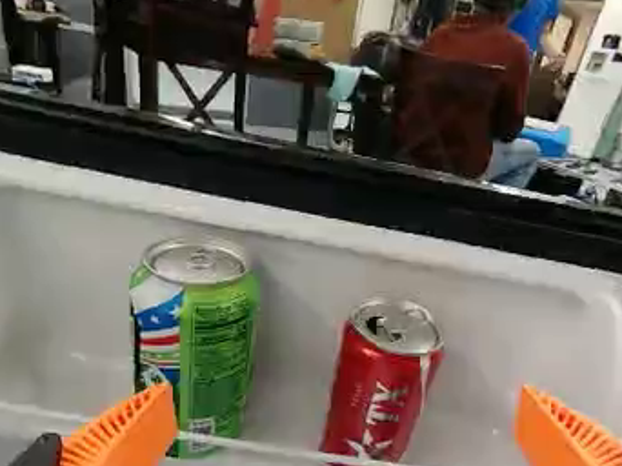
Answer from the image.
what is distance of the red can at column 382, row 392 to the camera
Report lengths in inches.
8.8 in

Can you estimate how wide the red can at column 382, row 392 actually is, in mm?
48 mm

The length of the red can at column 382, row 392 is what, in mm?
92 mm

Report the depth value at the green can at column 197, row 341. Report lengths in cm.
20.6 cm

